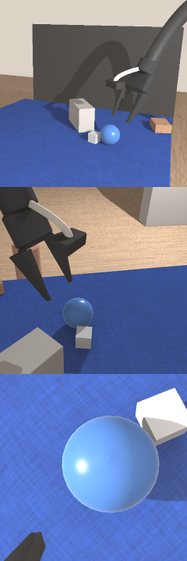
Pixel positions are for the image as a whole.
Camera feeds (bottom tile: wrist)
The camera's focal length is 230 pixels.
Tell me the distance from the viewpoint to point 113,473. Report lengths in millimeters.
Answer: 126mm
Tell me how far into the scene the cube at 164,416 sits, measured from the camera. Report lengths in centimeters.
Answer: 15.9cm
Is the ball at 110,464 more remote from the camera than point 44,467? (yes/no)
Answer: No
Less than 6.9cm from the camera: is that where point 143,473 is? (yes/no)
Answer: No
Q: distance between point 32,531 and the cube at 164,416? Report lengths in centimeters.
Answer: 14.7cm
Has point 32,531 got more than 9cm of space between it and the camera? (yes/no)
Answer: Yes
